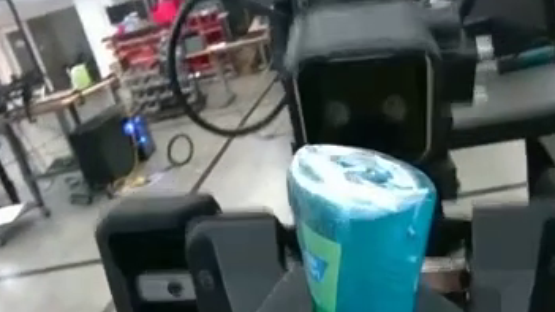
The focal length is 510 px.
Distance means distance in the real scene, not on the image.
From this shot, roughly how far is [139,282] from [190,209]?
1.36 inches

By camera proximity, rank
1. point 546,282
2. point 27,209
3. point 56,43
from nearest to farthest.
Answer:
point 546,282 < point 27,209 < point 56,43

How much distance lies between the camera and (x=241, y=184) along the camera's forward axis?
3.702 meters

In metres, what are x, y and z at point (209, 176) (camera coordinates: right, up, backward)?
(-0.528, -0.169, -4.059)

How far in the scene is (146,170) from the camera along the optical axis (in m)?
4.532

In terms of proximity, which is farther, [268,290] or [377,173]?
[268,290]

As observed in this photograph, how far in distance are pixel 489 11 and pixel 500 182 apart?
2.036 m

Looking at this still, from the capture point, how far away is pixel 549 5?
2.668 feet

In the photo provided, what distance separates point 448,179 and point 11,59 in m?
5.116

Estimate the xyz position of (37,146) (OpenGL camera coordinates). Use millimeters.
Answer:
(-2056, 71, -4510)

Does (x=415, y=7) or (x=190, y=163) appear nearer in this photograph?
(x=415, y=7)

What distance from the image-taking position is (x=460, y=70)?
16.4 cm

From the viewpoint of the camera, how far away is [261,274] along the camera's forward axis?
158 millimetres

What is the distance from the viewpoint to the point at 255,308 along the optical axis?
0.517ft

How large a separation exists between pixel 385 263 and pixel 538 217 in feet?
0.299

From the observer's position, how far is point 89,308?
2637mm

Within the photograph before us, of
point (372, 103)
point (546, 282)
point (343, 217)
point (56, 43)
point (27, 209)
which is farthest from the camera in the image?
point (56, 43)

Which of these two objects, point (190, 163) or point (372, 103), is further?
point (190, 163)

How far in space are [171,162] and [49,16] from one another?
1725 millimetres

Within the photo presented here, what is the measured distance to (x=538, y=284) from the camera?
145 millimetres

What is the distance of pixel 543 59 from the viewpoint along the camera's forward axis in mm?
1035

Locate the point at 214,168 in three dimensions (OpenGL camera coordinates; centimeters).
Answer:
(-50.8, -11.1, -420.9)

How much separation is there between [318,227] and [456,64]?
10.7 centimetres
